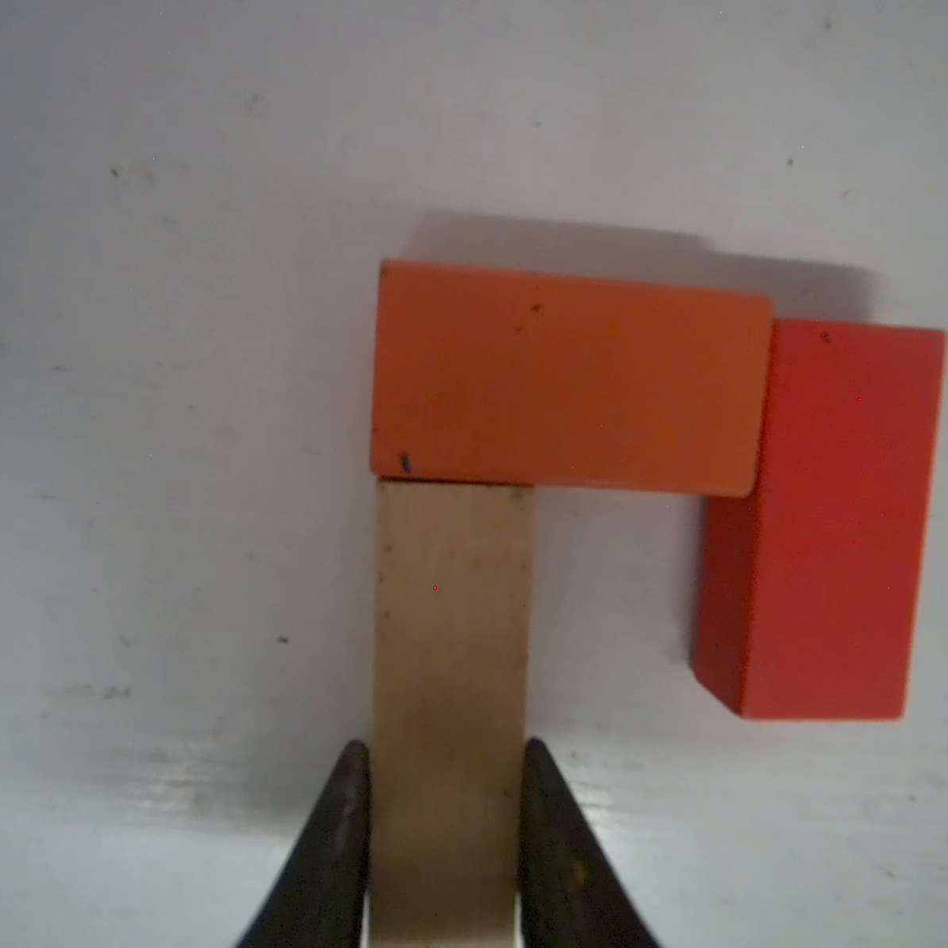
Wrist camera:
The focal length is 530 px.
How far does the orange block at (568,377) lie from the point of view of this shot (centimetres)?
7.9 cm.
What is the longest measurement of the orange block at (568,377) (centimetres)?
5.9 cm.
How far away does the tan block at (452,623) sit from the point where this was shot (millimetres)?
81 mm.
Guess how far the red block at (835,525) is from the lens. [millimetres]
83 mm.
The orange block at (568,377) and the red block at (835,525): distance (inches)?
1.9 in.
